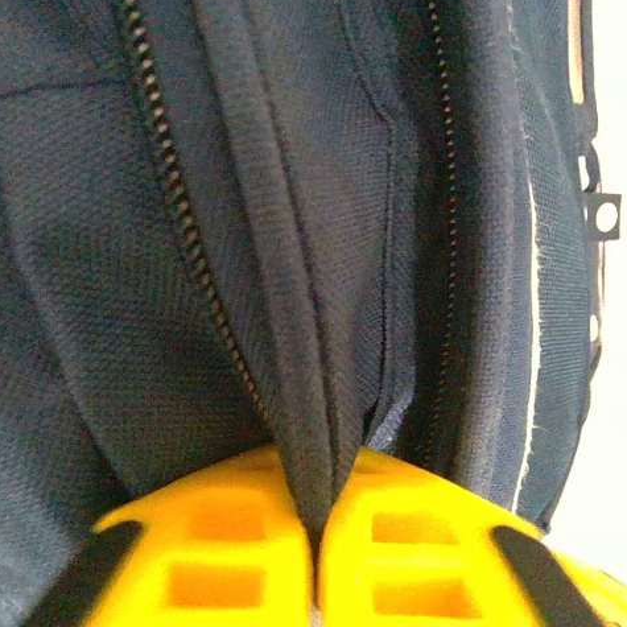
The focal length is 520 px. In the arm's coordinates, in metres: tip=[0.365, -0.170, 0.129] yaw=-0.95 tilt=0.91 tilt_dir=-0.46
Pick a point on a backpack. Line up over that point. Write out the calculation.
Backpack: pixel (89, 258)
Where the gripper would land: (294, 460)
Gap right in the picture ~ -0.035 m
Gap up in the picture ~ 0.039 m
Picture right, in the arm's axes = (cos(yaw), sin(yaw)) = (cos(-0.95), sin(-0.95)) = (0.582, -0.813)
Picture up, in the arm's axes = (-sin(yaw), cos(yaw)) = (0.813, 0.582)
Move = gap right * picture right + gap up * picture up = -0.035 * (0.582, -0.813) + 0.039 * (0.813, 0.582) = (0.011, 0.051) m
Goal = tip + move = (0.365, -0.170) + (0.011, 0.051) = (0.376, -0.119) m
Distance to move = sqrt(0.011**2 + 0.051**2) = 0.052 m
Lined up before the move (within 0.02 m)? 0.052 >= 0.02, so no
